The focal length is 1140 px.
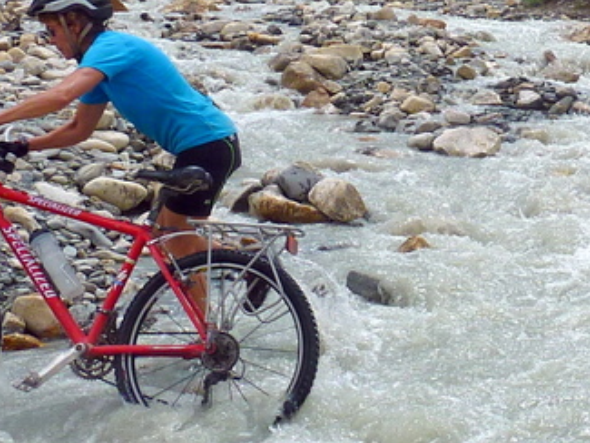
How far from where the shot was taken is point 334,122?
34.3 ft

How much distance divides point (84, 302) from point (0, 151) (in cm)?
105

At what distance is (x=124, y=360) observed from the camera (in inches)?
218

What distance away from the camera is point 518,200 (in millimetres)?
8354

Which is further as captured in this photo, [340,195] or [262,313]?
[340,195]

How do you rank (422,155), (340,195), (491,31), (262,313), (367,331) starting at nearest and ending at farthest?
(262,313), (367,331), (340,195), (422,155), (491,31)

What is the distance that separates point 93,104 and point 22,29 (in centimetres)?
817

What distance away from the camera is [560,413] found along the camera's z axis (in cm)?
554

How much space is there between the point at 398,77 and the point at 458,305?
5047mm

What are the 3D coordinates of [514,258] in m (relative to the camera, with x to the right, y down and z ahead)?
(1.44, 0.24, 7.41)

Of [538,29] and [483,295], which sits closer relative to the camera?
[483,295]

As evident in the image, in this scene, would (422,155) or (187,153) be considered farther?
(422,155)

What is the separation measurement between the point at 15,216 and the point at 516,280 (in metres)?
3.04

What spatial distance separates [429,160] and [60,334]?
3.88 meters

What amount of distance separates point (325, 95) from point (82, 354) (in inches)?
235

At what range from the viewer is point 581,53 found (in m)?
12.4

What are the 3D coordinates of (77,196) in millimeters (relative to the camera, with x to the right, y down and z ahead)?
(-1501, -179, 8010)

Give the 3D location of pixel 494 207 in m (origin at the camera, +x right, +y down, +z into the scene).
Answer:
(1.46, -0.10, 8.25)

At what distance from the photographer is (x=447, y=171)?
9073 millimetres

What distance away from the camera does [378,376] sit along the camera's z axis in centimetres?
598

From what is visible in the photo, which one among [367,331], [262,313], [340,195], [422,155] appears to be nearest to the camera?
[262,313]

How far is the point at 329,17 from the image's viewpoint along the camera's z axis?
14355 mm

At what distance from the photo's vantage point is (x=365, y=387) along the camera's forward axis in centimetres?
586
